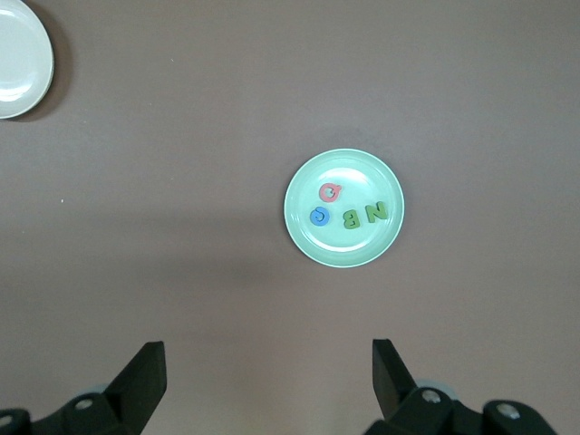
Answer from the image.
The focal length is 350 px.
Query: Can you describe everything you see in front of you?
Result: I see a plain greyish-brown surface with a mint green plate holding a few small letter-shaped pieces in red, blue and green. Part of a white dish shows at the upper left corner, and the two black fingers of my gripper reach in from the bottom edge.
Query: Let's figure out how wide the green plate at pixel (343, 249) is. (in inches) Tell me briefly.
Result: The green plate at pixel (343, 249) is roughly 7.9 inches across.
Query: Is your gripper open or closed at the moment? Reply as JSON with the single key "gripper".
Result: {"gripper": "open"}
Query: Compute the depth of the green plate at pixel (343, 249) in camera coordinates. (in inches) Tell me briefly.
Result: Along the camera's viewing axis, the green plate at pixel (343, 249) is 23.9 inches out.
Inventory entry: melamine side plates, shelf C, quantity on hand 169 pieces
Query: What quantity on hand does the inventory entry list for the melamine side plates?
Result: The entry lists 169 pieces on hand.
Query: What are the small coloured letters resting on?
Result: The mint green plate
